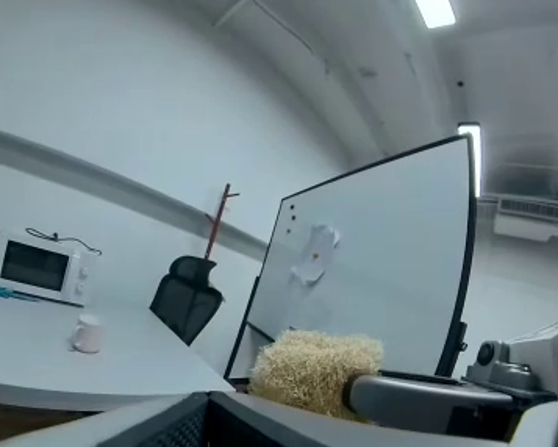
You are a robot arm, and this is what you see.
the cup at (86, 333) → the spot at pixel (283, 307) length - 919 mm
estimated 3D distance, the spot at pixel (318, 122) to the spot at pixel (64, 132) - 2380 mm
distance from the spot at pixel (168, 414) to the spot at pixel (93, 236) - 1488 mm
closer to camera (the cup at (86, 333) vs the spot at pixel (318, 122)) - The cup at (86, 333)
closer to viewer the spot at pixel (354, 371) vs the spot at pixel (64, 132) - The spot at pixel (354, 371)
estimated 3D distance, the spot at pixel (53, 307) to the spot at pixel (354, 371) - 1038 mm
the spot at pixel (283, 307) z-depth - 1168 mm
